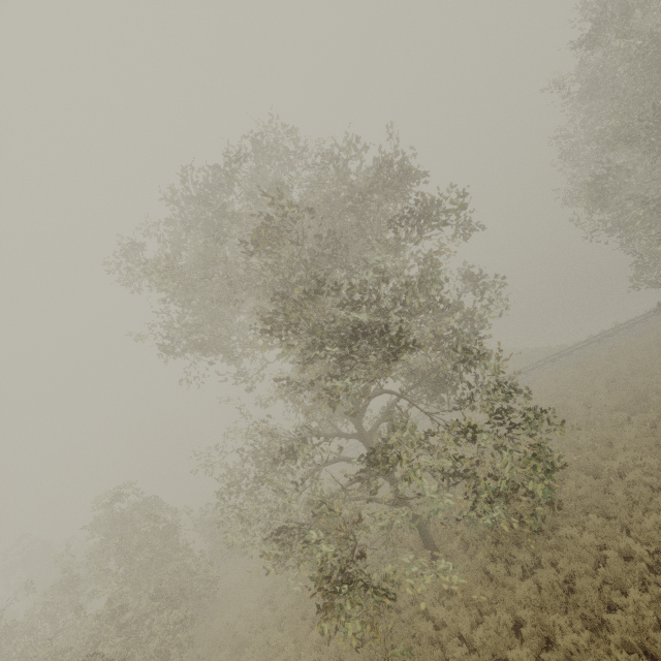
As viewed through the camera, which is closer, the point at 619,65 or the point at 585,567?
the point at 585,567

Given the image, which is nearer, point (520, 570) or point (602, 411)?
point (520, 570)

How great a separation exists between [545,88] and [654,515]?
15.6m

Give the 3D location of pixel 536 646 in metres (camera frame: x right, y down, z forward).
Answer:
(4.93, 7.55, 7.91)

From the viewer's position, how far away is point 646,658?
6.86 metres

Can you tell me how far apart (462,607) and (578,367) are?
21.8 metres

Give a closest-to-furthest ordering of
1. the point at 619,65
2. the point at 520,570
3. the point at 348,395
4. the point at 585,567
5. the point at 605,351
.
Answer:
the point at 348,395 → the point at 585,567 → the point at 520,570 → the point at 619,65 → the point at 605,351

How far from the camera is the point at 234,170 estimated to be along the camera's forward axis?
9531mm

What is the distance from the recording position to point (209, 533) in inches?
798

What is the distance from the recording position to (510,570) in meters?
10.4

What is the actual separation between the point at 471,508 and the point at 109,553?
48.5 ft

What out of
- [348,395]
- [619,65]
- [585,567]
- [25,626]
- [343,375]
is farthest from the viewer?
[25,626]

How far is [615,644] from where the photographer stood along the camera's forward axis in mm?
7164

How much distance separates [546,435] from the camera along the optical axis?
1691 cm

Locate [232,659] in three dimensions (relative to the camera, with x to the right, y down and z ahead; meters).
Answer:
(-3.65, 12.29, 12.34)

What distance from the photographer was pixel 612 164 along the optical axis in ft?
60.8

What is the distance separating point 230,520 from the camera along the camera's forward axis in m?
12.0

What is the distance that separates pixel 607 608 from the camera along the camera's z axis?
812 centimetres

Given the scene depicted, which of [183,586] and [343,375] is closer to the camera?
[343,375]

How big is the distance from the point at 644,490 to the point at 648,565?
259 centimetres

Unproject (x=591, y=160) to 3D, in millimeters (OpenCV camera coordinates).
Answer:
(15535, -10121, 19688)
